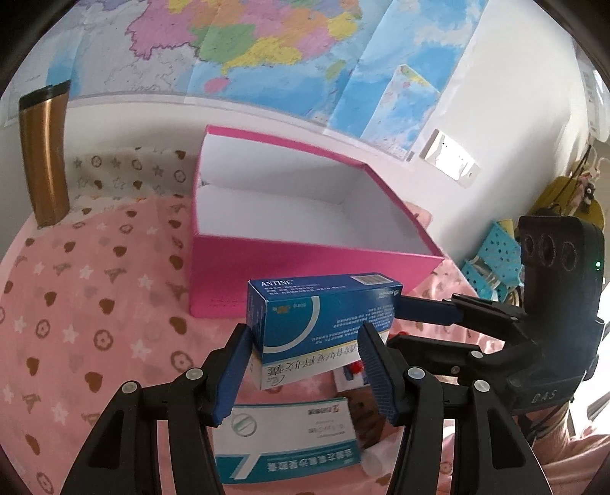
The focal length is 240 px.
Which of these is closer to the viewer: the point at [363, 117] or the point at [204, 110]? Reply in plain English.
Answer: The point at [204, 110], by the look of it.
Which of these is closer to the viewer: the point at [346, 299] or the point at [394, 243]? Reply in plain English.
Answer: The point at [346, 299], by the look of it.
Which of these is closer to the viewer: the point at [156, 373] or the point at [504, 244]? Reply in plain English.
Answer: The point at [156, 373], by the look of it.
The point at [471, 100] is how far from the camera? Reply in plain English.
Answer: It's about 0.349m away.
